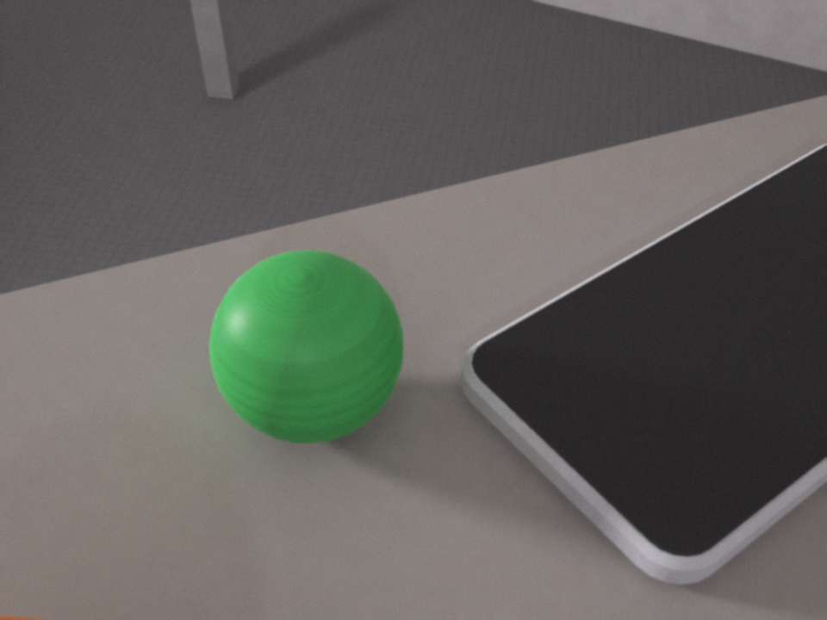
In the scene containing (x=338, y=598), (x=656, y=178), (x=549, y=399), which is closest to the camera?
(x=338, y=598)

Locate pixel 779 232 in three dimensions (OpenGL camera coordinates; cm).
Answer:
(9.2, 1.9, -24.1)

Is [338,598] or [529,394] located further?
[529,394]

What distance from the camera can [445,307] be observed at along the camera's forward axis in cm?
23.5

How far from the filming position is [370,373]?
0.608 ft

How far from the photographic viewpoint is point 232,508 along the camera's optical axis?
0.195 metres

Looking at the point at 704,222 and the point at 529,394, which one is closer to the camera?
the point at 529,394

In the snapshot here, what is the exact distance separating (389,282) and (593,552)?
87mm

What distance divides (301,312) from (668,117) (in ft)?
6.796

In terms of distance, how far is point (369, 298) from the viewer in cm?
18.8

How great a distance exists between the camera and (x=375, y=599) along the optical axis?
0.181 m

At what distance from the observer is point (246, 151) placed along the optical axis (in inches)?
80.35

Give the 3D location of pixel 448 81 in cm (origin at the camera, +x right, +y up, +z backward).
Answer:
(8.1, 53.2, -223.0)

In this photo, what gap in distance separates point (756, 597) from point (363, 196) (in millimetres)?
1782

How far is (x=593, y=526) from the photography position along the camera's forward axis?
0.191m

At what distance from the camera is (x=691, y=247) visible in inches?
9.35

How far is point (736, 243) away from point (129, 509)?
156 mm
